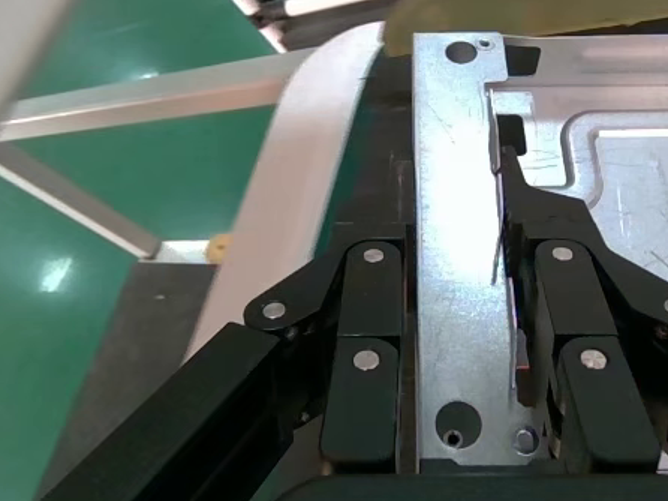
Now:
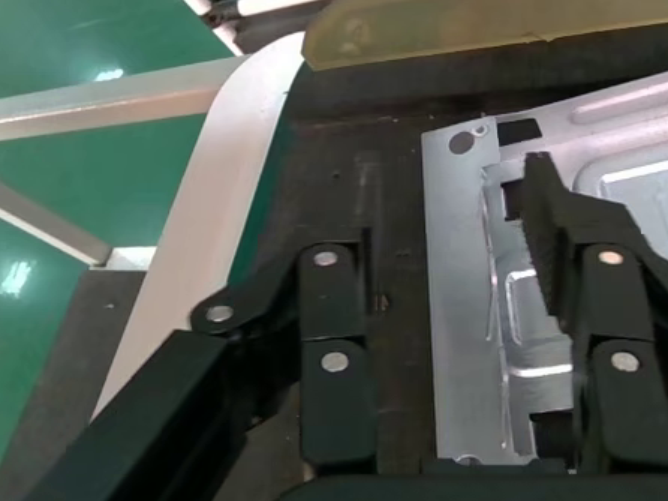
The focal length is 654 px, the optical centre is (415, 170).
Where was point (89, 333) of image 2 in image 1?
[138, 324]
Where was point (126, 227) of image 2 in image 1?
[174, 221]
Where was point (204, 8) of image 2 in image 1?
[252, 8]
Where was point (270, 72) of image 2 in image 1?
[343, 61]
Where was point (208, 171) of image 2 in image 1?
[281, 157]
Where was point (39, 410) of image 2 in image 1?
[90, 397]
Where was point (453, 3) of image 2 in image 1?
out of view
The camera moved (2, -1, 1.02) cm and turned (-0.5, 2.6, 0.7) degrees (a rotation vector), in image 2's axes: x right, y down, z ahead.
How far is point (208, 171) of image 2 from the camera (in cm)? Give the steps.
Match in image 1: (281, 157)
Lens distortion: small
With the camera's turn undone = (281, 157) rotated by (0.5, -2.6, -0.7) degrees = (250, 153)
Disparity in x = 250 - 208 = 42 px
Pixels from centre = 250 - 415 = -165 px
Depth = (focal length * move right - pixels from centre * move ahead) / disparity = (654 * 2 - (-165) * 1.02) / 42 = (1308 - (-168.3)) / 42 = 1476.3 / 42 = 35.1 cm
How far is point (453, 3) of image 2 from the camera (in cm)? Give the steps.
Match in image 1: out of view, so can't triangulate
Depth ≈ 26.8 cm
